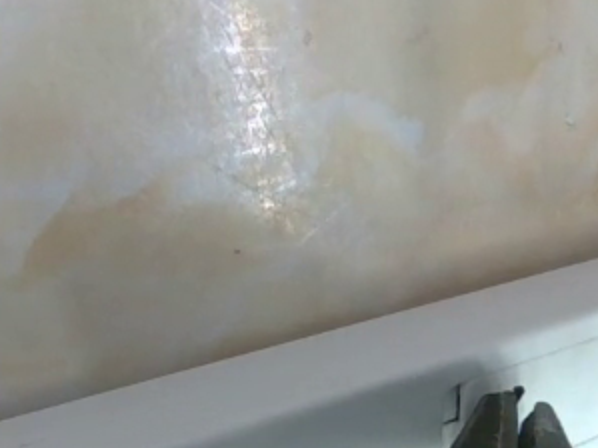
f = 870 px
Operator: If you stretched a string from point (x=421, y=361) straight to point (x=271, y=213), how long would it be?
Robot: 1.3 inches
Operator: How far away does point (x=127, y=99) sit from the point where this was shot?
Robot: 4.9 inches
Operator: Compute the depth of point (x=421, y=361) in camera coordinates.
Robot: 5.4 inches
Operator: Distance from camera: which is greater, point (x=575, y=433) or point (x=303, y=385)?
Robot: point (x=575, y=433)
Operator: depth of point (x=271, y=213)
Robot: 5.5 inches
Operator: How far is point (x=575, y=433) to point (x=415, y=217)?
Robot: 2.1 inches
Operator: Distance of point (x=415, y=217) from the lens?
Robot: 6.0 inches
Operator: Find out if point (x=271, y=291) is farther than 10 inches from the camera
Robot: no
